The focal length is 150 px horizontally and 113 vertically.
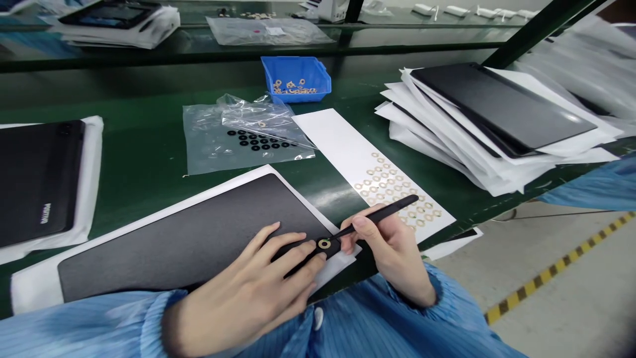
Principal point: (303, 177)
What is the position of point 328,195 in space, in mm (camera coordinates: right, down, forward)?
(37, 35, 227)

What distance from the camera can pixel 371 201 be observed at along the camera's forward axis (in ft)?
0.744

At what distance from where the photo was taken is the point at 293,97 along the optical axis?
1.084 feet

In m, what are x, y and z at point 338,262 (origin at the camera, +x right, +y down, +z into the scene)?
(0.040, 0.126, 0.172)

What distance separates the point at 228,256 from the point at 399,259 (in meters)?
0.167

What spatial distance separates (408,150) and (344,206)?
19.3cm

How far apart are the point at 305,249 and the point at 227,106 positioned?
1.079ft

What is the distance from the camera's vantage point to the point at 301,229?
183mm

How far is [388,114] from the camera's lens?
29.2 cm

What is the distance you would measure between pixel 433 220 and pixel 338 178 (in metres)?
0.155

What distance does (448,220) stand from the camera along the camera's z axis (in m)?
0.222

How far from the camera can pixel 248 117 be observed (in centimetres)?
29.2

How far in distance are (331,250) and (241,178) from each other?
165mm

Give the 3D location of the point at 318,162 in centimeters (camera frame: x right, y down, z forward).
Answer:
(2.5, -3.2, 25.3)

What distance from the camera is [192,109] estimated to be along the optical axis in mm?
291

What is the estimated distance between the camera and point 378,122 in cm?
31.9

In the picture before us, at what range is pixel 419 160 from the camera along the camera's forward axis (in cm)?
28.5

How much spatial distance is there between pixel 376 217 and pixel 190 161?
0.275m
